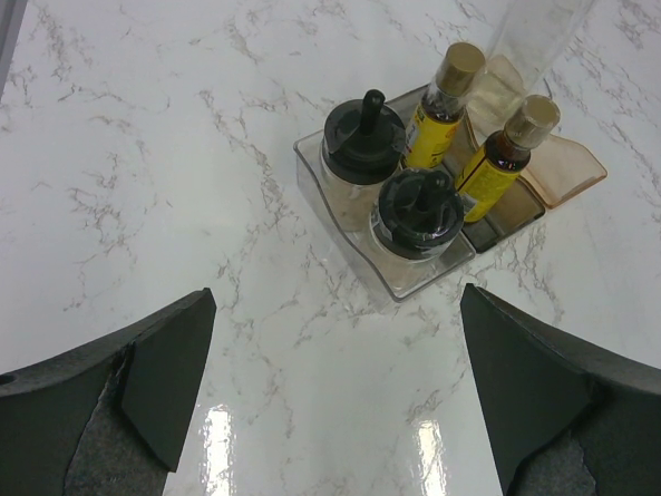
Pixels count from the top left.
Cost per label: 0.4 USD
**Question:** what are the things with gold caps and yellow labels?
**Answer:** two small sauce-type bottles

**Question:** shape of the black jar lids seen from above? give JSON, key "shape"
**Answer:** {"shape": "round"}

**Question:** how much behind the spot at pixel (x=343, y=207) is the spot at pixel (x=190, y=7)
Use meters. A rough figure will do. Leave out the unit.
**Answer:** 0.14

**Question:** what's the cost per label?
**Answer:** 0.4 USD

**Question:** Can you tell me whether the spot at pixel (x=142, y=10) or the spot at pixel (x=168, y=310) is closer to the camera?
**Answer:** spot at pixel (x=168, y=310)

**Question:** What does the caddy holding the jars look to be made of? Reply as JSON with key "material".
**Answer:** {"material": "clear plastic"}

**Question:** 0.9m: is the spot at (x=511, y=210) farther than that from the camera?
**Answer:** No.

